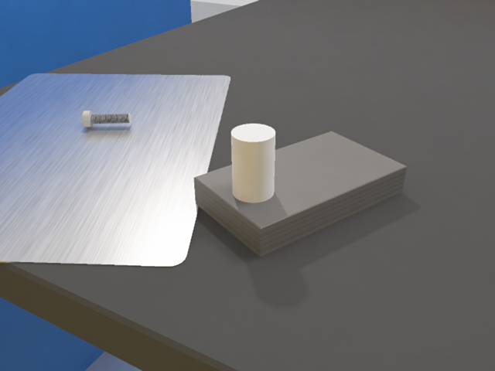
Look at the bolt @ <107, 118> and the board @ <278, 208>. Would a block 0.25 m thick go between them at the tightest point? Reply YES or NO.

NO

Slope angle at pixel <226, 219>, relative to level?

90°

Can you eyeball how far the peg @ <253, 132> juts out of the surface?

0.03 m

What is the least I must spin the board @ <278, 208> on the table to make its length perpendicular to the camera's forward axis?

36°

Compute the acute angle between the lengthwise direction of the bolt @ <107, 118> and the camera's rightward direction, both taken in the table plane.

2°

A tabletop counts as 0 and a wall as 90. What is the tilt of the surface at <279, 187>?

0°

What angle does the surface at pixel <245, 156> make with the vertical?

0°

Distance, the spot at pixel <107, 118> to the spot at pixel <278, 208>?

0.19 m

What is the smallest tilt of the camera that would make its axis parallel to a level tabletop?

30°

